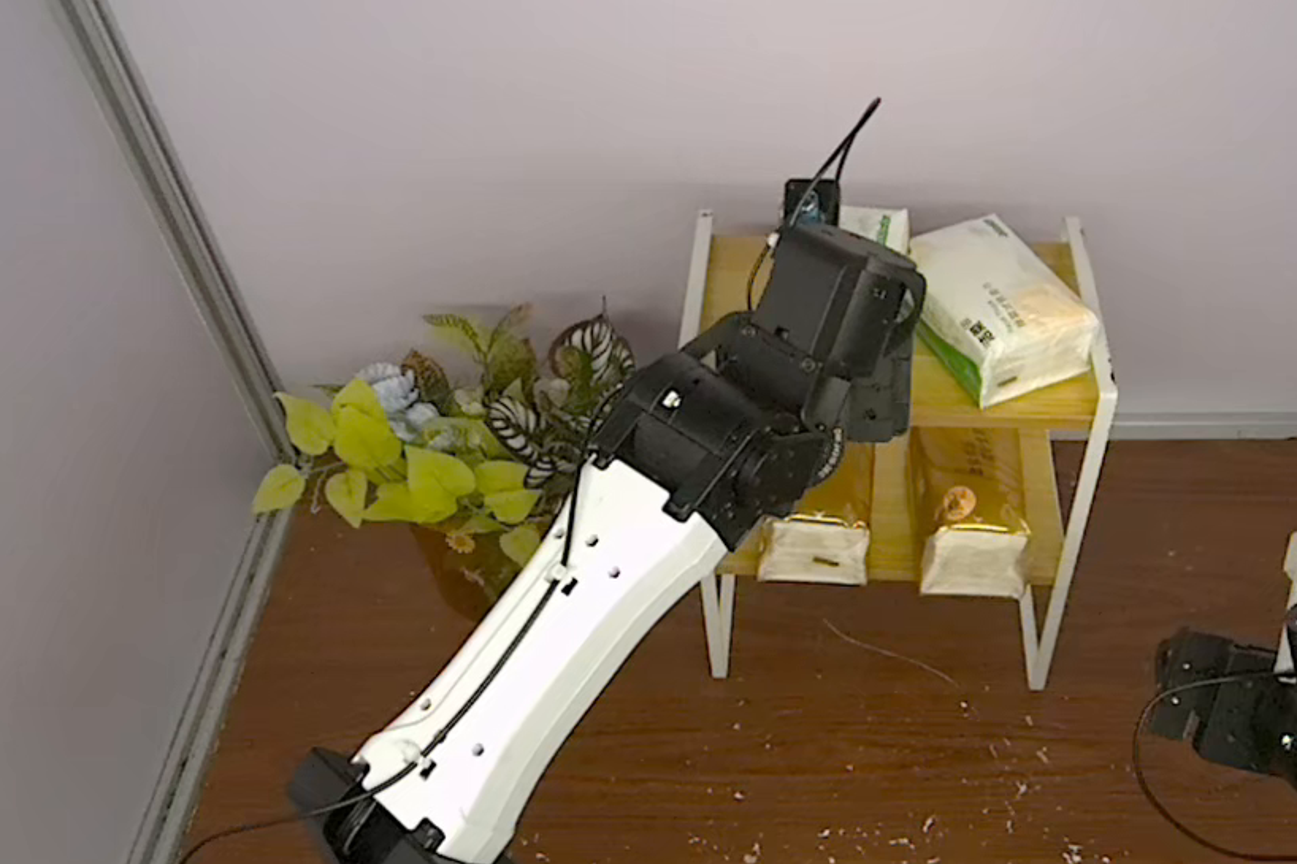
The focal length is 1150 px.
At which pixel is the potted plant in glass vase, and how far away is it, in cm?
(451, 435), 93.7 cm
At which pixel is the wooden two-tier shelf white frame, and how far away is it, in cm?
(988, 500), 84.6 cm
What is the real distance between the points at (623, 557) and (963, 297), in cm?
38.8
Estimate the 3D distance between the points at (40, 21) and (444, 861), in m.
0.807
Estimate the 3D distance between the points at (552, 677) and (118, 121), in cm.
76.5
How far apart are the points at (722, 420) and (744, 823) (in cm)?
53.0
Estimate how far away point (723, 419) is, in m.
0.508
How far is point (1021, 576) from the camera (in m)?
0.870
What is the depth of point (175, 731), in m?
1.067
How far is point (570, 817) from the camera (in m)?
0.958
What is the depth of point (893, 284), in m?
0.546
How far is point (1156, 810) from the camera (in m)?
0.602
